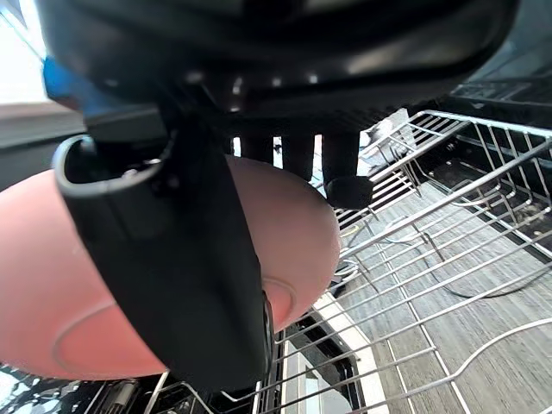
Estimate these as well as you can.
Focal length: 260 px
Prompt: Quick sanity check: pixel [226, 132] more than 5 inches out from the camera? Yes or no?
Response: No

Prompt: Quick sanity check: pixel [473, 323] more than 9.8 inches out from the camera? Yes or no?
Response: Yes

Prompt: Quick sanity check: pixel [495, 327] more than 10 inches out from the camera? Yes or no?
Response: Yes

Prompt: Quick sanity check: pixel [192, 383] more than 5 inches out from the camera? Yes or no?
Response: No

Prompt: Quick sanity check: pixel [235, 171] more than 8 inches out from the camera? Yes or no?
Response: No

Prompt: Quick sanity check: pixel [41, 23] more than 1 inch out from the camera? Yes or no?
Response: Yes

